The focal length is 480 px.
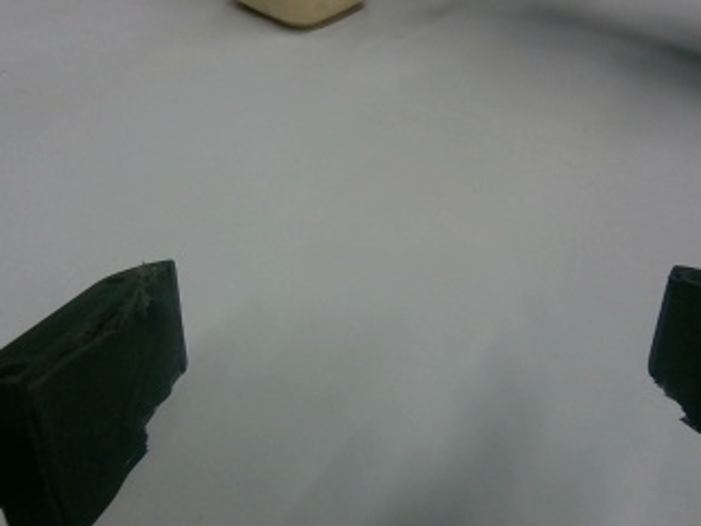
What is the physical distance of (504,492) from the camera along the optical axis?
137 mm

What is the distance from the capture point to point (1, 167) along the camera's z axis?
21.6 centimetres

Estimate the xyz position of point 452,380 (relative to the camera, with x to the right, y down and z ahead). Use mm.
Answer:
(35, 40, 159)

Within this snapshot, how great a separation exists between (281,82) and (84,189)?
122mm

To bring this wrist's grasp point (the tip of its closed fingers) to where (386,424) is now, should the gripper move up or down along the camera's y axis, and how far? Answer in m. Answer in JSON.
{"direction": "down", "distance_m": 0.043}

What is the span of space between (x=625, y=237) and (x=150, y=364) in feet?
0.670

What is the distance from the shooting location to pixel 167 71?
27.4 centimetres

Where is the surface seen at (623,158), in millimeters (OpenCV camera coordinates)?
(144, -55, 244)

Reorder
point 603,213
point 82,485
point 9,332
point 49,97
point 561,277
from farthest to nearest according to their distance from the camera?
1. point 49,97
2. point 603,213
3. point 561,277
4. point 9,332
5. point 82,485

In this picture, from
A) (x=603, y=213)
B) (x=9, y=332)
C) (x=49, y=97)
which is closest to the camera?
(x=9, y=332)

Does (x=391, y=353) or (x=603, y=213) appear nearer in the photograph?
(x=391, y=353)

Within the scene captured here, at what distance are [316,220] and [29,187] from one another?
0.124 metres

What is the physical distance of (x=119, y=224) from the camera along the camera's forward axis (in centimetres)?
19.7

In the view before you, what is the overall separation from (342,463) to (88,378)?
0.095 meters

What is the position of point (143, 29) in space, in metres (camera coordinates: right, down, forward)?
(-0.130, -0.147, 0.304)

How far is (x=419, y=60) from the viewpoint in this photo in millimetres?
298

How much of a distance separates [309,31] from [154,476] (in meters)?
0.278

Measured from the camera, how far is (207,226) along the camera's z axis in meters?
0.199

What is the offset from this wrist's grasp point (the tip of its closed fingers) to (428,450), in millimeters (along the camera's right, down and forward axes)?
(9, 50, 31)

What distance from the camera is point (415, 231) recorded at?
0.203 m

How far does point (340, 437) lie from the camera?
0.146 m

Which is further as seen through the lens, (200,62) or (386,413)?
(200,62)

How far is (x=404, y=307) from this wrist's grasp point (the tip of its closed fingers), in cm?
6.5

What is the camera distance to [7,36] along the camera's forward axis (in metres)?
0.289

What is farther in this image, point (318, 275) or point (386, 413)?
point (318, 275)

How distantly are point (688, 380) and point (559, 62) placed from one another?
28.8 cm

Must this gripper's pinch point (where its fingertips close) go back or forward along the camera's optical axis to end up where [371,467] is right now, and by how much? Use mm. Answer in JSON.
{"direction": "forward", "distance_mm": 27}
